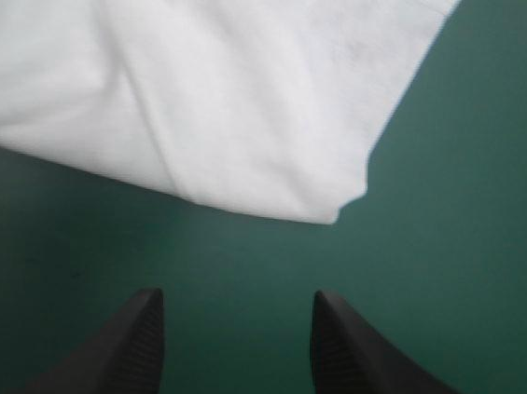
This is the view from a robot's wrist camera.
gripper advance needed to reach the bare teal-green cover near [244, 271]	95 mm.
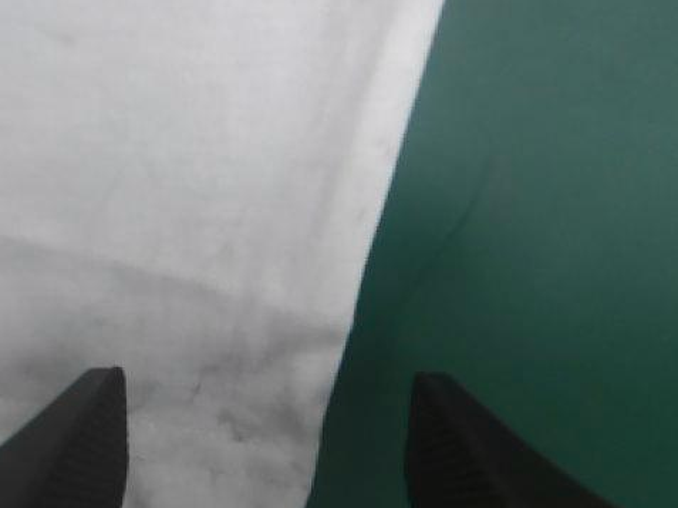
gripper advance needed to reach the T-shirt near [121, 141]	19 mm.
